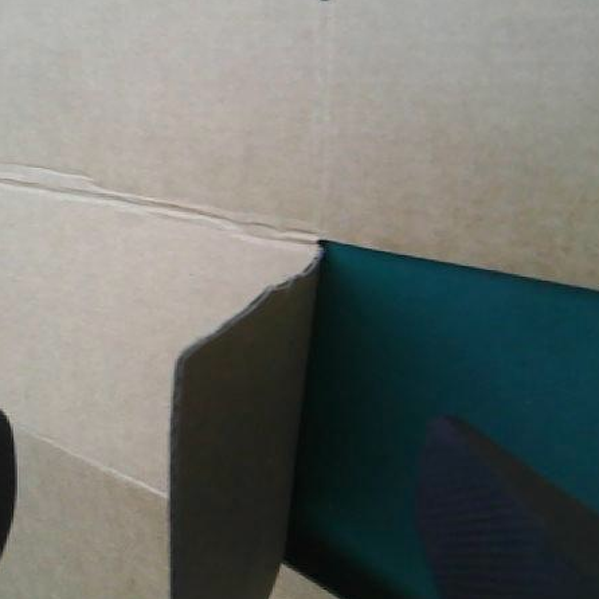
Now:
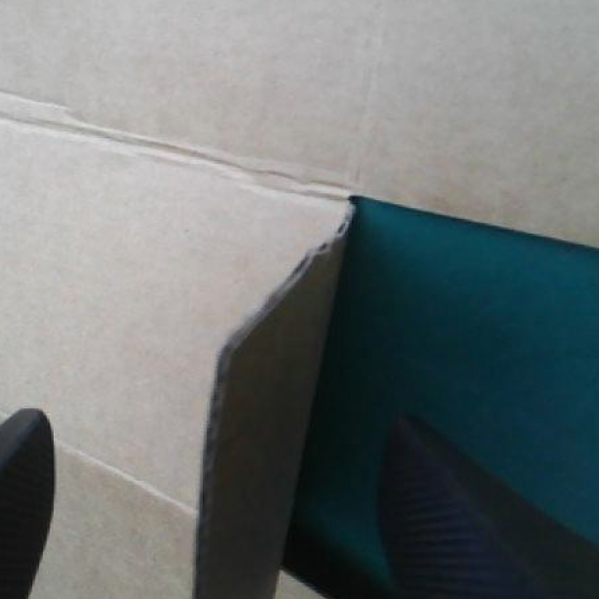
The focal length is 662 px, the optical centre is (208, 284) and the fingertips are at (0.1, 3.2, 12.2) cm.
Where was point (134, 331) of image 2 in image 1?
[153, 361]
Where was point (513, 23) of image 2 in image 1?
[426, 100]
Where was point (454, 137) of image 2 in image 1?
[392, 190]
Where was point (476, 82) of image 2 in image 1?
[403, 147]
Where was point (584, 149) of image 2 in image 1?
[491, 196]
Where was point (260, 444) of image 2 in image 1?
[233, 440]
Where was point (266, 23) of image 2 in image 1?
[242, 107]
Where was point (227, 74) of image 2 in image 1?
[215, 147]
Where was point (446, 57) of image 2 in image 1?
[378, 128]
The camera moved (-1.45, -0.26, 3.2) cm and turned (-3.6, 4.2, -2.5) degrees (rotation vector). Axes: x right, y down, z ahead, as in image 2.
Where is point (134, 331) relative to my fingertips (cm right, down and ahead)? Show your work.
Same point in image 1: (153, 361)
Lens distortion: small
With the camera's turn undone = (153, 361) rotated by (3.6, -4.2, 2.5) degrees = (102, 316)
Disparity in x = 102 - 134 = -32 px
Pixels from centre = 102 - 208 = -106 px
Depth = (focal length * move right - pixels from centre * move ahead) / disparity = (662 * (-1.45) - (-106) * 3.2) / (-32) = (-959.9 - (-339.2)) / (-32) = -620.7 / (-32) = 19.4 cm
Right of the camera = (x - centre x) * depth / focal length = (134 - 208) * 19.4 / 662 = -2.2 cm
Down from the camera = (y - centre y) * depth / focal length = (331 - 284) * 19.4 / 662 = 1.4 cm
From the fingertips = (right, down, depth) - fingertips = (-2.2, 1.4, 19.4) - (0.1, 3.2, 12.2) = (-2.3, -1.8, 7.2) cm
If I closed now, would that point be between the fingertips? no
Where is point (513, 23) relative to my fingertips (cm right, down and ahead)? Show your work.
Same point in image 1: (426, 100)
Lens distortion: small
With the camera's turn undone = (426, 100) rotated by (3.6, -4.2, 2.5) degrees = (386, 68)
Disparity in x = 386 - 513 = -127 px
Pixels from centre = 386 - 208 = 178 px
Depth = (focal length * move right - pixels from centre * move ahead) / disparity = (662 * (-1.45) - 178 * 3.2) / (-127) = (-959.9 - 569.6) / (-127) = -1529.5 / (-127) = 12.0 cm
Right of the camera = (x - centre x) * depth / focal length = (513 - 208) * 12.0 / 662 = 5.5 cm
Down from the camera = (y - centre y) * depth / focal length = (23 - 284) * 12.0 / 662 = -4.7 cm
From the fingertips = (right, down, depth) - fingertips = (5.5, -4.7, 12.0) - (0.1, 3.2, 12.2) = (5.4, -7.9, -0.2) cm
If I closed now, would that point be between the fingertips? no
